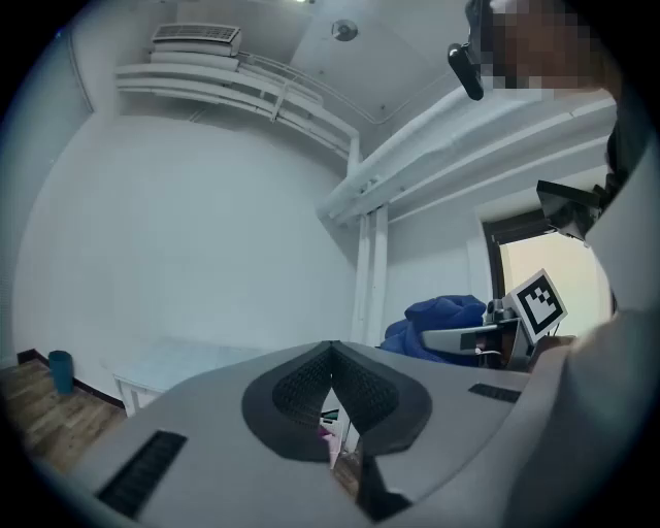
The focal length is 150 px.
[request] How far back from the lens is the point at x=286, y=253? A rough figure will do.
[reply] 125 cm
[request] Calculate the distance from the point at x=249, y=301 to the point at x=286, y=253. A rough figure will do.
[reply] 48 cm
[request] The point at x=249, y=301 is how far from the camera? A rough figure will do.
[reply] 104 cm
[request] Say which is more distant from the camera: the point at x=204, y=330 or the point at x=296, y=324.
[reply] the point at x=296, y=324
